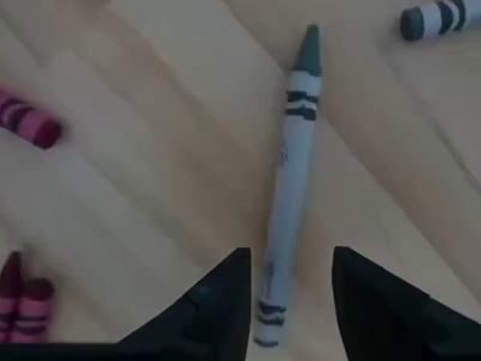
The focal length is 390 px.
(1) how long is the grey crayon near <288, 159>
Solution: 3.7 in
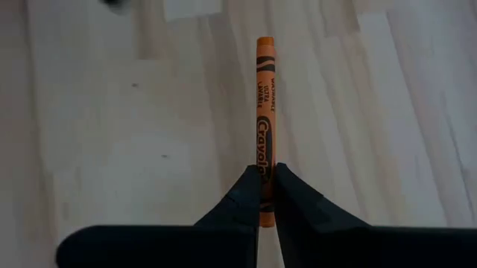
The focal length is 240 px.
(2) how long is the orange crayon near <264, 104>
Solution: 3.2 in
